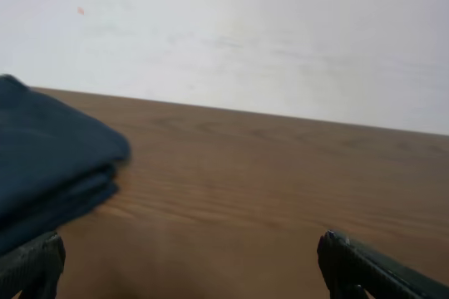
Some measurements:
### distance left right from fingers to the navy garment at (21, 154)? Roughly is fine. Reply in plain English.
The arm's lateral step to align the jaws with the navy garment is 0.18 metres to the left.

### How much further along its pointing direction must the tool tip go to reach the level of the navy garment? Roughly is fine. Reply in plain English.
Counting only the direction the gripper points, the navy garment is ahead of the jaw tips by 0.18 metres.

